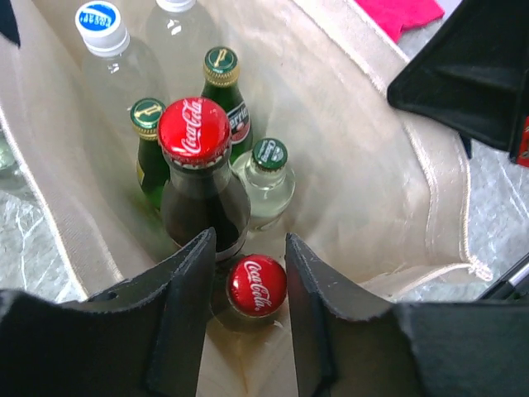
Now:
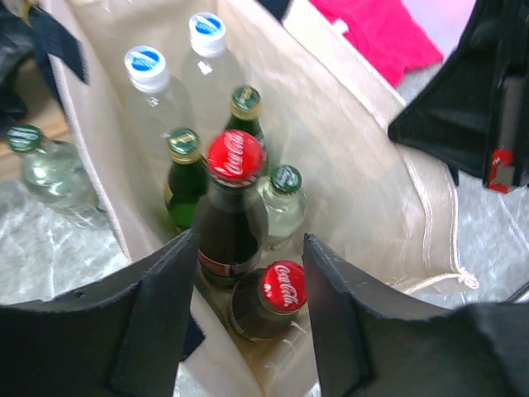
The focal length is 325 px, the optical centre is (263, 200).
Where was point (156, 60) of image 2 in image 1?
[112, 18]
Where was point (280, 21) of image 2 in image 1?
out of view
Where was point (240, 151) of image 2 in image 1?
[198, 124]
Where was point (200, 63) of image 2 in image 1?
[168, 21]
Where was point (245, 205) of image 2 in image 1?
[217, 188]
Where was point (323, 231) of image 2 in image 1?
[315, 208]
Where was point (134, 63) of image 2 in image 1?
[84, 20]
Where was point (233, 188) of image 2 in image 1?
[195, 171]
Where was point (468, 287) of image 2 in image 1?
[480, 279]
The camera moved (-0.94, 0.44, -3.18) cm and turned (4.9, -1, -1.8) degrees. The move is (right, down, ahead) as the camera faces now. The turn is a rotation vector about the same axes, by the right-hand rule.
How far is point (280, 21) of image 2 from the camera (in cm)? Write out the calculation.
Same point in image 1: out of view, so can't triangulate
Depth ≈ 26.0 cm
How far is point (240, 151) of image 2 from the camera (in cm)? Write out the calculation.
Same point in image 1: (198, 124)
Lens distortion: small
With the camera's turn undone = (198, 124) rotated by (-4.9, 1, 1.8) degrees = (207, 151)
Shift in x = 207 - 240 = -33 px
Pixels from centre = 207 - 263 = -56 px
Depth = (focal length * move right - pixels from centre * move ahead) / shift = (325 * (-0.94) - (-56) * (-3.18)) / (-33) = (-305.5 - 178.08) / (-33) = -483.58 / (-33) = 14.7 cm
